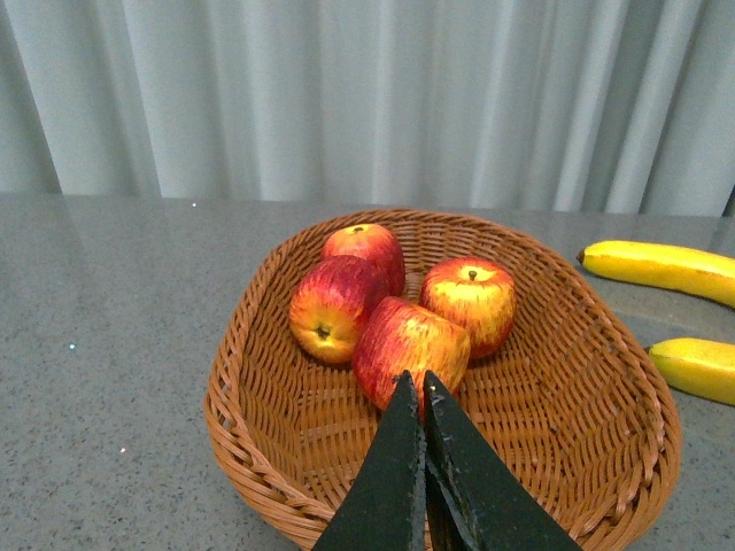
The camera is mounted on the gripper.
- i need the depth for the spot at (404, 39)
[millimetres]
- 560 mm
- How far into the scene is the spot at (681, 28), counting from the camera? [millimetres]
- 529 mm
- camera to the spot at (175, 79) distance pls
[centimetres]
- 60.0 cm
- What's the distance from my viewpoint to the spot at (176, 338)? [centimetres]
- 37.1 cm
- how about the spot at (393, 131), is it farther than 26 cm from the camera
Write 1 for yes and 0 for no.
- 1
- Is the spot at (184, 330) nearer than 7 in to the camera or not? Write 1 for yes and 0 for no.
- 0
